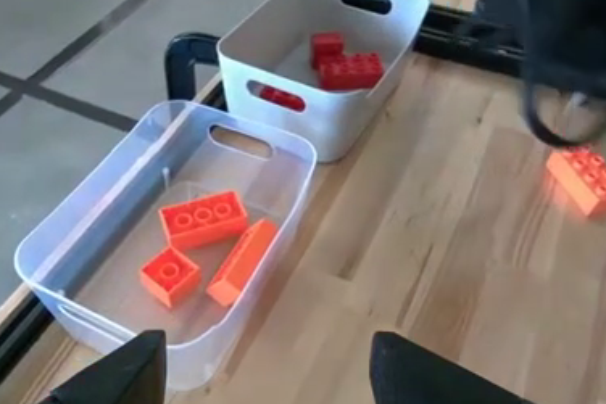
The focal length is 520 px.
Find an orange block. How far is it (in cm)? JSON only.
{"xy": [236, 271], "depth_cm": 37.7}
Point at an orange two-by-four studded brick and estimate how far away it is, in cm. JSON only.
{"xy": [587, 179], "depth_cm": 43.6}
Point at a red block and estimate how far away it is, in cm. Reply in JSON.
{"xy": [350, 74], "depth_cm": 53.3}
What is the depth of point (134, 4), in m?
2.320
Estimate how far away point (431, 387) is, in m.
0.083
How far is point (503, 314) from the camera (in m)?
0.385
